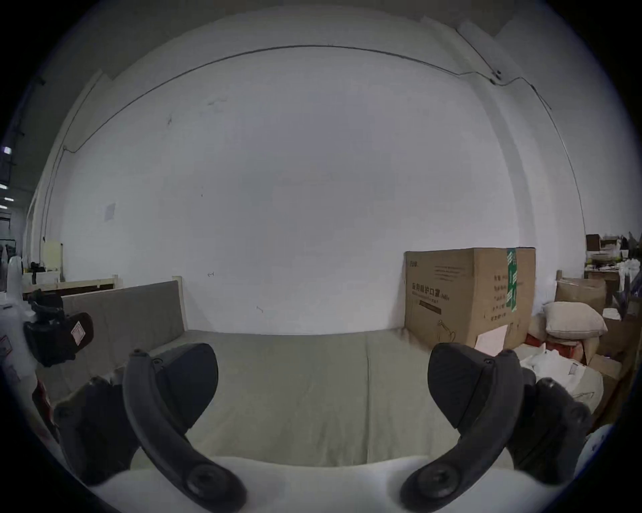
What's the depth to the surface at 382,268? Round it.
~44 inches

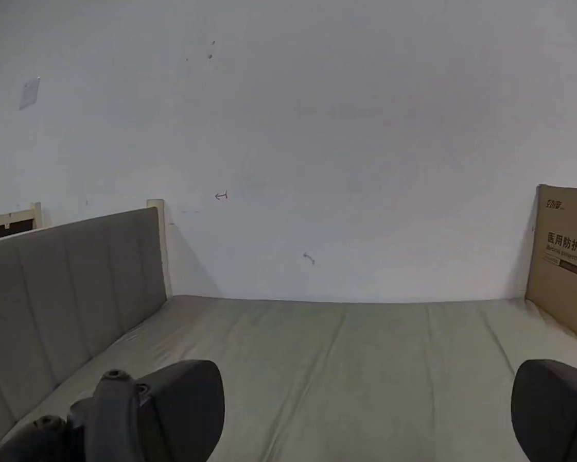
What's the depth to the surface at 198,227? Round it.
~44 inches

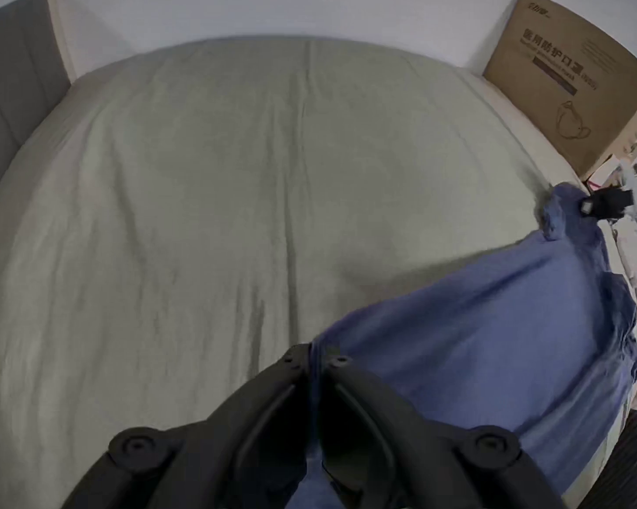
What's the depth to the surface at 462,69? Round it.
~26 inches

